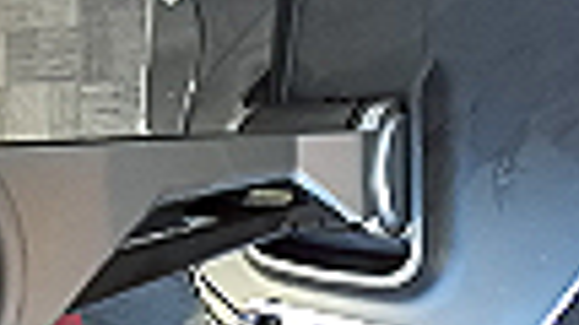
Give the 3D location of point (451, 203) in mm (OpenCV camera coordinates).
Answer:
(153, 38, 438)

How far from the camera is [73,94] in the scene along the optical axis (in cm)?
123.9

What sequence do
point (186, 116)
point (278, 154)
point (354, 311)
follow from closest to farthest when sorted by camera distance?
point (278, 154), point (354, 311), point (186, 116)

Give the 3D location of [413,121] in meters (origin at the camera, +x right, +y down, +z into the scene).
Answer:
(0.113, -0.037, 0.421)

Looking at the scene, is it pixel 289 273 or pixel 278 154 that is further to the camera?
pixel 289 273

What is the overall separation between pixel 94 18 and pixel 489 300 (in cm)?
109.9

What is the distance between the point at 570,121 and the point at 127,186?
352mm

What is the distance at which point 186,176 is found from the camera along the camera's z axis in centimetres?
25.5

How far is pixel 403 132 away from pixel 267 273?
23.9cm

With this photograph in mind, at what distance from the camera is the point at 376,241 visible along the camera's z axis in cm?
51.7

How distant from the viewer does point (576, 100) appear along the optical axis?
1.245ft

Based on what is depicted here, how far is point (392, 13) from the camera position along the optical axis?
0.510 meters

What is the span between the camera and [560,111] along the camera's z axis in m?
0.387

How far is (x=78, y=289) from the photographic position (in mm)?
212

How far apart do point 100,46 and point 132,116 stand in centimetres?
20.0

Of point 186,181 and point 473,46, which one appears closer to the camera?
point 186,181

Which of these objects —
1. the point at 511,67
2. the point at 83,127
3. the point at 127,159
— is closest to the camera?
the point at 127,159

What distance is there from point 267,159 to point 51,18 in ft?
3.910

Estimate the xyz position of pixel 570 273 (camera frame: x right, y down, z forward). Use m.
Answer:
(0.233, 0.092, 0.380)

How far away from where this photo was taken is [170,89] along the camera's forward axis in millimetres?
662

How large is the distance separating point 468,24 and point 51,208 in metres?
0.385

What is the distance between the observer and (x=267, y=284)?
1.814ft

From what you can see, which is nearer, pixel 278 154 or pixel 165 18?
pixel 278 154
